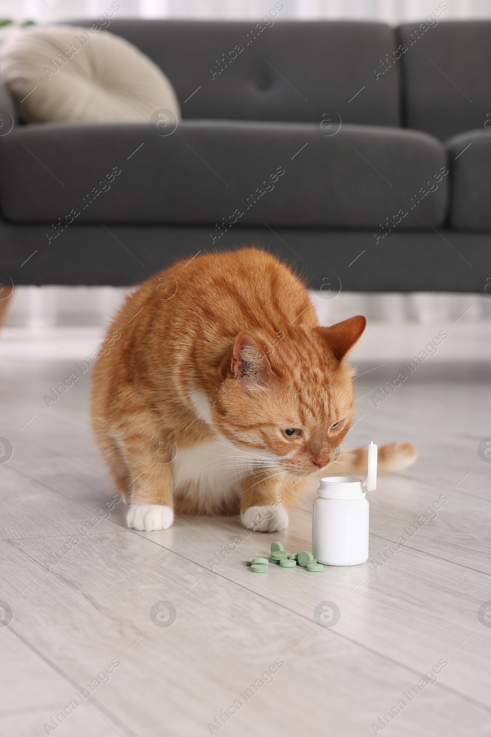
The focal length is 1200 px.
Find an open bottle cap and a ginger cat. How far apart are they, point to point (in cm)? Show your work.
Open bottle cap: pixel (372, 468), depth ≈ 101.0 cm
Ginger cat: pixel (227, 393), depth ≈ 100.0 cm
Offset in the image plane ≈ 13.7 cm
Depth offset = 101.0 - 100.0 = 1.0 cm
Straight-line distance = √(offset in the image plane² + depth offset²) = √(13.7² + 1.0²) = 13.7 cm
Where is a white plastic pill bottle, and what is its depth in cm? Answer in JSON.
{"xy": [343, 516], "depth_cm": 96.9}
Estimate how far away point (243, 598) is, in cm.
90.1
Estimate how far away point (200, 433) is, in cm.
106.2
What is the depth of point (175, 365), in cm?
103.4
